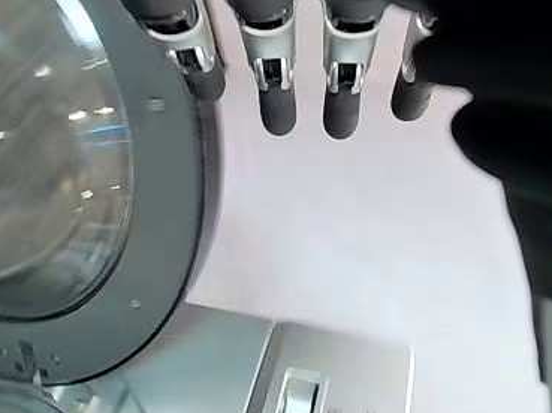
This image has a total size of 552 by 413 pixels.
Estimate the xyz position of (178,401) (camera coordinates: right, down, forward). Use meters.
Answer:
(-0.082, 0.167, 0.417)

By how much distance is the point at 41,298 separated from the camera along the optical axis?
1.292 feet

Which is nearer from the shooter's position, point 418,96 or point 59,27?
point 418,96

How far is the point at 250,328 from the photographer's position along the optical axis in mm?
444

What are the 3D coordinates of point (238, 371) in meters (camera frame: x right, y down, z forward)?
(-0.032, 0.146, 0.424)

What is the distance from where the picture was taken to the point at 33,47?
0.313 meters

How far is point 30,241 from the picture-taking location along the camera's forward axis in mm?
377

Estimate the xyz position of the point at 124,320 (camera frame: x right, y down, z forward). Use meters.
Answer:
(-0.115, 0.088, 0.377)

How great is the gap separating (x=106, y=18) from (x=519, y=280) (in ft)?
2.919

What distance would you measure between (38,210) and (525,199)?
1.198 feet

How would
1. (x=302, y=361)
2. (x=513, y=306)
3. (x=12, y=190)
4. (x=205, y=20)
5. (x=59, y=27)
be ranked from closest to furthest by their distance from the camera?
(x=205, y=20) → (x=59, y=27) → (x=12, y=190) → (x=302, y=361) → (x=513, y=306)

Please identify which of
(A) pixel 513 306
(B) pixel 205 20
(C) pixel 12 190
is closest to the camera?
(B) pixel 205 20

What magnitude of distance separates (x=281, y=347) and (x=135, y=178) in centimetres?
20.6

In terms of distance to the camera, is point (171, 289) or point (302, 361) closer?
point (171, 289)

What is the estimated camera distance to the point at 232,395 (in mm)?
413

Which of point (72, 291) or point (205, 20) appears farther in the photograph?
point (72, 291)

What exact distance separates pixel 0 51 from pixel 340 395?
0.362 metres

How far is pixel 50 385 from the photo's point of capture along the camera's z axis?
0.424 metres

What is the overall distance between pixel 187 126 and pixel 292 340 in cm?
22.8

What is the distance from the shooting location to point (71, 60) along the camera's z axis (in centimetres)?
31.2

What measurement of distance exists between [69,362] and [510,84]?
0.426 metres

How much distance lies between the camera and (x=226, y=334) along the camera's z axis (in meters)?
0.444

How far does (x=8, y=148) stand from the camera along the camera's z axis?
34.6cm
